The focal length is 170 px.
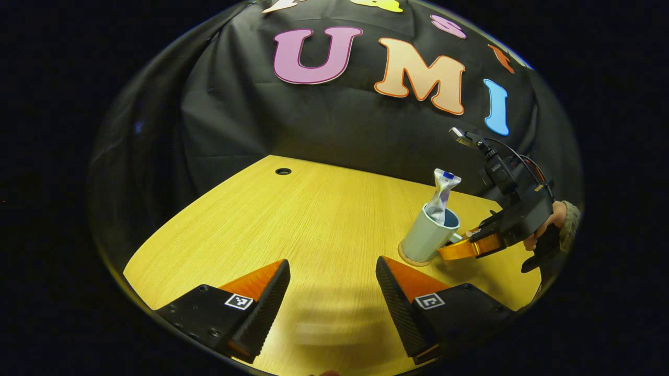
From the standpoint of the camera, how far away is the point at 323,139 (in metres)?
0.549

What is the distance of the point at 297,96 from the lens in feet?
1.503

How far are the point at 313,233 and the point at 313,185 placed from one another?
0.668 ft

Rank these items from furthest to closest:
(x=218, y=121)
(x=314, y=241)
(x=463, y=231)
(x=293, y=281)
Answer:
(x=218, y=121) → (x=463, y=231) → (x=314, y=241) → (x=293, y=281)

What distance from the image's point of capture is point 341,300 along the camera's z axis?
0.198 metres

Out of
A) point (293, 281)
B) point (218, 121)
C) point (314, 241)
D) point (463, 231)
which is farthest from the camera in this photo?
point (218, 121)

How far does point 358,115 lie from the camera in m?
0.482

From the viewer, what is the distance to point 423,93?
0.403m

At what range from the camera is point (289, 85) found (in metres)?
0.434

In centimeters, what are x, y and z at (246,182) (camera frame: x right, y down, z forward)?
(-25.2, -3.2, 44.1)

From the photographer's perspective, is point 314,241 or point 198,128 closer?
point 314,241

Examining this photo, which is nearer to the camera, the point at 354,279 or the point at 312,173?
the point at 354,279

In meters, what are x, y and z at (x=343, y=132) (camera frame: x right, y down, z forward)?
(0.032, -0.226, 0.524)

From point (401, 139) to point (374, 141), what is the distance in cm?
9.4

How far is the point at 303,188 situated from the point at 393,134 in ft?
1.172

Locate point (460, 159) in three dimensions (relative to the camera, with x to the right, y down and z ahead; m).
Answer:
(0.502, -0.149, 0.509)

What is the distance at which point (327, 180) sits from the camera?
520 mm

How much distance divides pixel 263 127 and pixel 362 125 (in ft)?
1.163

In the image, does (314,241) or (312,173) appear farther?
(312,173)

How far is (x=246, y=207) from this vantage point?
34.7 centimetres

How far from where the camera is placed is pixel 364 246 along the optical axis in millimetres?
303

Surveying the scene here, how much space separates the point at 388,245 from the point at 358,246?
2.52 inches

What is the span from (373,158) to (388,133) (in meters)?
0.113
